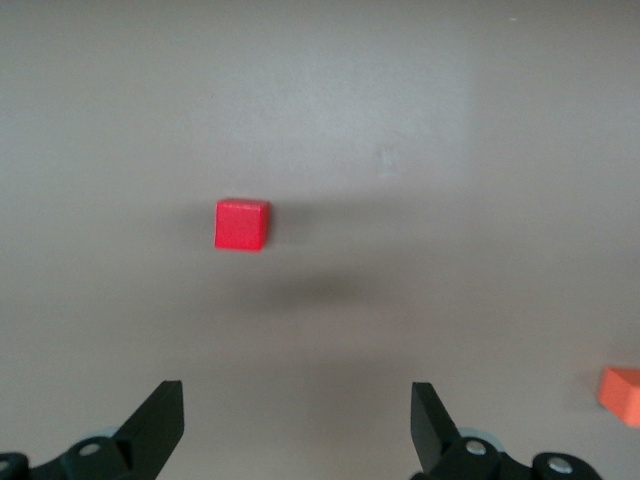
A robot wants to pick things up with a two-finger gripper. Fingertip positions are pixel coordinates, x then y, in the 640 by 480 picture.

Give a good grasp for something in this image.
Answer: [[212, 220], [275, 224]]

